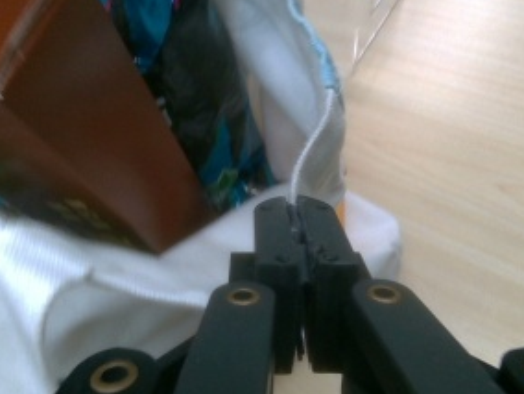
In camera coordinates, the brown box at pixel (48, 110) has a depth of 4.4in.
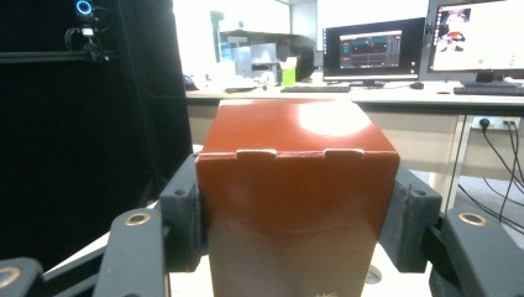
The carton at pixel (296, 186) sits 3.0in from the camera.
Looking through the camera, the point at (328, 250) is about 3.5in away.
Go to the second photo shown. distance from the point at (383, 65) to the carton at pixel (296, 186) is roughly 75.4in
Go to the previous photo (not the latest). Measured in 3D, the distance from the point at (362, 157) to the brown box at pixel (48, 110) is 9.1in.
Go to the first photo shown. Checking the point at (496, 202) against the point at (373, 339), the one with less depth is the point at (373, 339).
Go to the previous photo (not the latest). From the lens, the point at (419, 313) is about 2.6in away.
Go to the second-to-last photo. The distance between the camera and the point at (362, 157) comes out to 11.8in.
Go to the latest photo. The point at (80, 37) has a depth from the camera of 48.1in.
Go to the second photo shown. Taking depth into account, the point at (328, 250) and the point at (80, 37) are 59.8in apart.
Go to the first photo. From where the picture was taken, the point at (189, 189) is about 7.7in away.
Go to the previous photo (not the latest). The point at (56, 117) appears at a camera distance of 4.5in.
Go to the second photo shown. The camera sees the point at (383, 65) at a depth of 68.3in.
